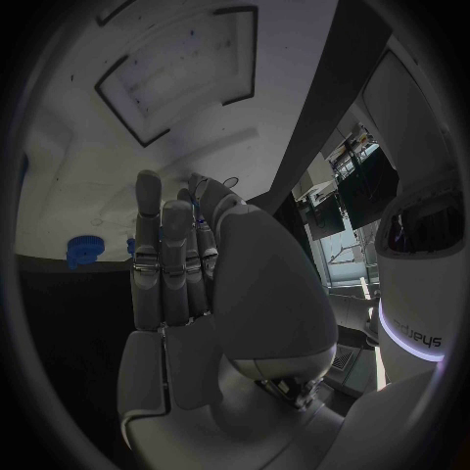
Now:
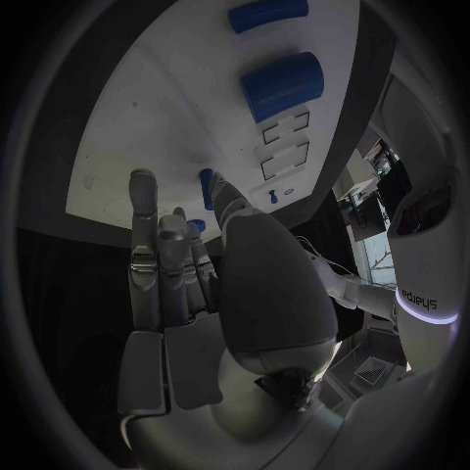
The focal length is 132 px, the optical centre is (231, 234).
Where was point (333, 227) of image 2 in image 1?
[291, 227]
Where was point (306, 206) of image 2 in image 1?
[262, 206]
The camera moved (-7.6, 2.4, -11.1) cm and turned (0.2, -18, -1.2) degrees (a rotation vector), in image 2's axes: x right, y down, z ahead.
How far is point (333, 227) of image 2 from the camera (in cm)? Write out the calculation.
Same point in image 1: (291, 227)
Lens distortion: too large to triangulate
Depth ≈ 120.4 cm
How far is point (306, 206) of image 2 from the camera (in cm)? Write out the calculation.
Same point in image 1: (262, 206)
Lens distortion: too large to triangulate
Depth ≈ 43.6 cm
